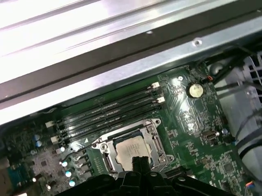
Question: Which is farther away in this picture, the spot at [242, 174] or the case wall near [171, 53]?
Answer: My answer is the spot at [242, 174].

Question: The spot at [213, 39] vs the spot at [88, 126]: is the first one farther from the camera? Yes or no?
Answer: No.

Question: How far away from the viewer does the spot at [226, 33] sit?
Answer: It's roughly 8.1 cm from the lens.

